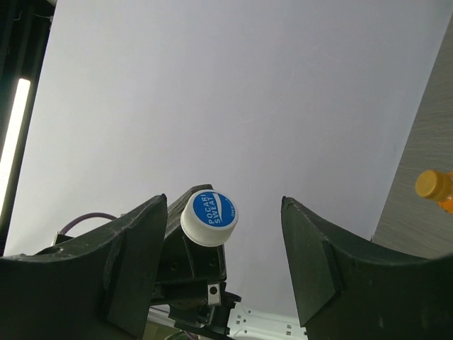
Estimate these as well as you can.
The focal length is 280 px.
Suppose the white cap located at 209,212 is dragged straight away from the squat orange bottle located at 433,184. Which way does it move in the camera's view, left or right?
left

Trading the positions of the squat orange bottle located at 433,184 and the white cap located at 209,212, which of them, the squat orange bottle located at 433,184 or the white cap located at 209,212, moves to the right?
the white cap

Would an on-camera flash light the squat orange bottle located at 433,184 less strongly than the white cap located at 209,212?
yes

